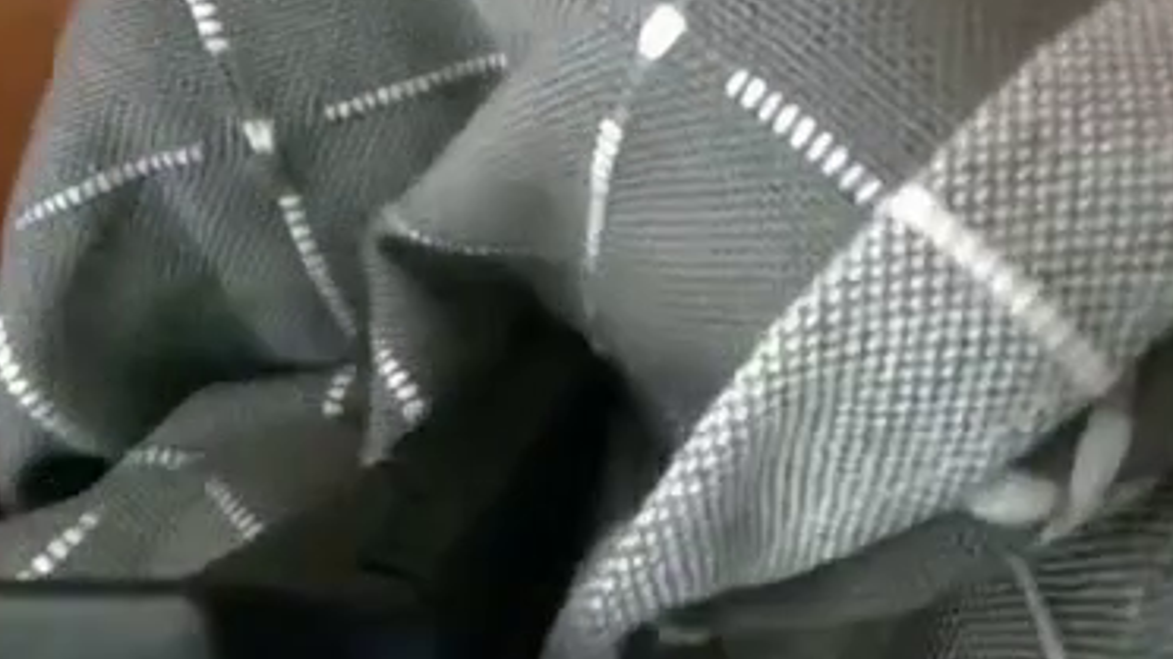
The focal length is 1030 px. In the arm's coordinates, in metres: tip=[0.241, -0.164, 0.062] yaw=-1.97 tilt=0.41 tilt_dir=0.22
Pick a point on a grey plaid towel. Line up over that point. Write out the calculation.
Grey plaid towel: pixel (912, 193)
Going straight down, the gripper lands at: (761, 380)
Gap right in the image ≈ 0.016 m
Gap up in the image ≈ 0.021 m
Image right, in the arm's axes = (cos(yaw), sin(yaw)) = (cos(-1.97), sin(-1.97)) = (-0.389, -0.921)
Image up, in the arm's axes = (-sin(yaw), cos(yaw)) = (0.921, -0.389)
Move = gap right × image right + gap up × image up = 0.016 × (-0.389, -0.921) + 0.021 × (0.921, -0.389) = (0.013, -0.023) m
Target = tip + move = (0.241, -0.164) + (0.013, -0.023) = (0.254, -0.187) m
Length of the move = √(0.013² + (-0.023)²) = 0.026 m
Lined up already (within 0.02 m)? 0.026 ≥ 0.02, so no
